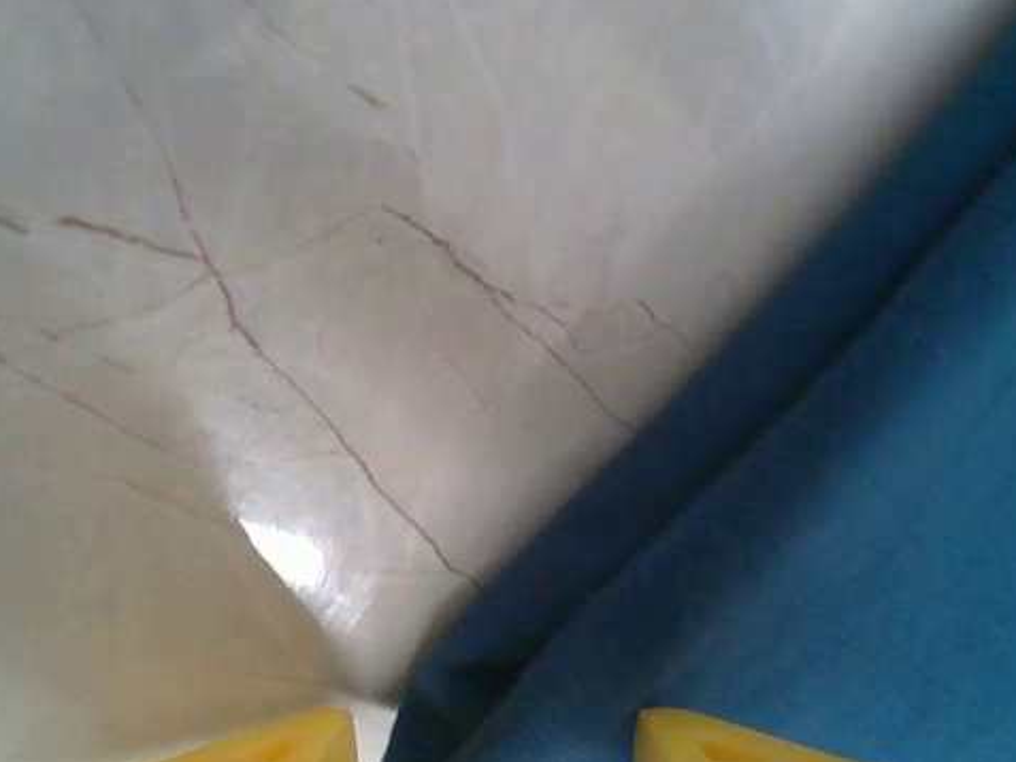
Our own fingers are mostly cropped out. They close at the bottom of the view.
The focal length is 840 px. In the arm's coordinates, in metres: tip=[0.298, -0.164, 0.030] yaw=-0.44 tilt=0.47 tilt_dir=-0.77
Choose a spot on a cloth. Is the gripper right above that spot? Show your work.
Cloth: at (887, 545)
Going straight down, the gripper lands at: (486, 737)
Offset right in the image ≈ 0.056 m
Offset up in the image ≈ 0.008 m
Image right, in the arm's axes = (cos(yaw), sin(yaw)) = (cos(-0.44), sin(-0.44)) = (0.905, -0.426)
Image up, in the arm's axes = (-sin(yaw), cos(yaw)) = (0.426, 0.905)
Move = offset right * image right + offset up * image up = 0.056 * (0.905, -0.426) + 0.008 * (0.426, 0.905) = (0.054, -0.017) m
Target = tip + move = (0.298, -0.164) + (0.054, -0.017) = (0.352, -0.181) m
Distance to move = sqrt(0.054^2 + (-0.017)^2) = 0.057 m
Lined up (within 0.02 m)? 0.057 >= 0.02, so no
